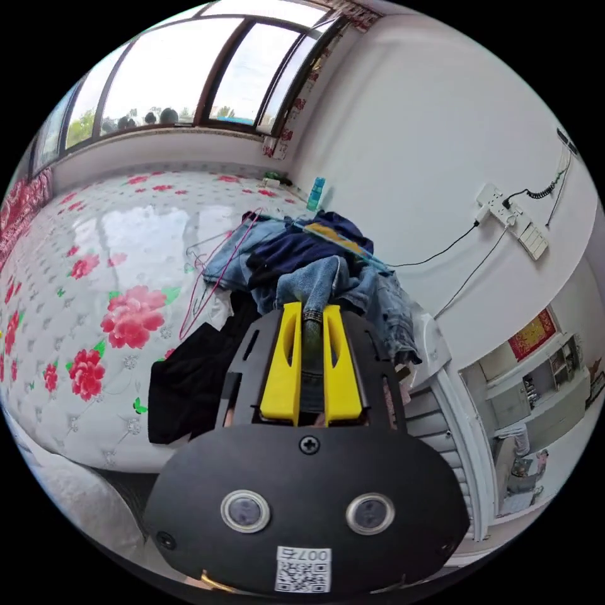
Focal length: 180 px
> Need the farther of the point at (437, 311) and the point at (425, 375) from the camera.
point at (437, 311)
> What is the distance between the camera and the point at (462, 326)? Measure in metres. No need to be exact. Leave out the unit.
0.51
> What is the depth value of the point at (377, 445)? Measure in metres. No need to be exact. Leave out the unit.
0.04
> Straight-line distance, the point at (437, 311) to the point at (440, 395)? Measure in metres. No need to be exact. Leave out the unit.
0.34
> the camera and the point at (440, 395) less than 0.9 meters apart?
yes
